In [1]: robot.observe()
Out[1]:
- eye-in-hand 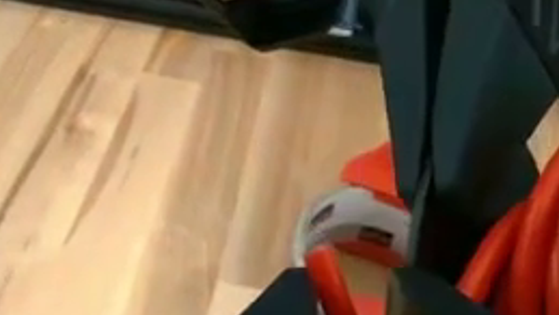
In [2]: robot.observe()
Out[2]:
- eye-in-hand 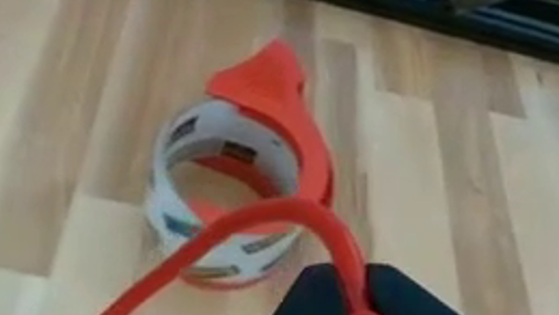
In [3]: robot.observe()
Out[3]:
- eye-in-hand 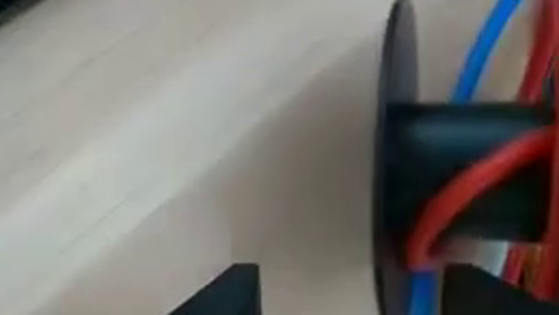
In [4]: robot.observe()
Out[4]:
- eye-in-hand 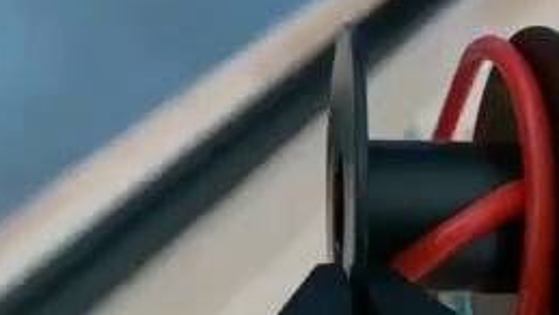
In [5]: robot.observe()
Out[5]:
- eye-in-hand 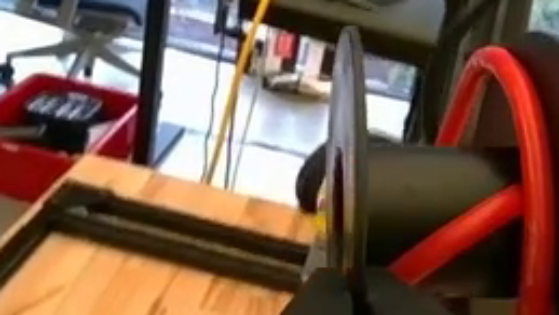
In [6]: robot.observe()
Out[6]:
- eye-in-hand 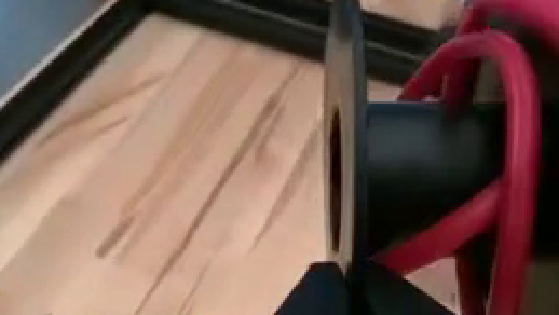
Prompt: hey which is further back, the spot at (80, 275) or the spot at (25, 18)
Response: the spot at (25, 18)

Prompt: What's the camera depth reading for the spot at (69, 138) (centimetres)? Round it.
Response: 51 cm

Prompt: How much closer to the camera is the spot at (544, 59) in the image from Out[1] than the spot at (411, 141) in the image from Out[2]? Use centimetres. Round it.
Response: 33 cm

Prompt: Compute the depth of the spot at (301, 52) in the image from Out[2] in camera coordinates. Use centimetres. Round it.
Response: 49 cm

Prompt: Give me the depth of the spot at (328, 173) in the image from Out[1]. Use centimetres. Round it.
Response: 45 cm

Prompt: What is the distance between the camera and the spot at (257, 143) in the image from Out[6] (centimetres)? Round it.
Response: 53 cm

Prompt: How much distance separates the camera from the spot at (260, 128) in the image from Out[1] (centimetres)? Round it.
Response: 47 cm

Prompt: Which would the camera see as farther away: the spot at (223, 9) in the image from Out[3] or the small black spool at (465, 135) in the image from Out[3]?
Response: the spot at (223, 9) in the image from Out[3]

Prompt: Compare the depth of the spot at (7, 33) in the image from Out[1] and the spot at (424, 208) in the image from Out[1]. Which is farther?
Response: the spot at (7, 33) in the image from Out[1]

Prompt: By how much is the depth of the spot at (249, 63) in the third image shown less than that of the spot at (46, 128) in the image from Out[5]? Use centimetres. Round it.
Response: 216 cm

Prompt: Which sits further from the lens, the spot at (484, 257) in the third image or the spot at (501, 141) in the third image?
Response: the spot at (484, 257) in the third image

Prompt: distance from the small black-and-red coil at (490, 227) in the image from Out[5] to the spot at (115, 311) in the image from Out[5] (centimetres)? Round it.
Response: 60 cm

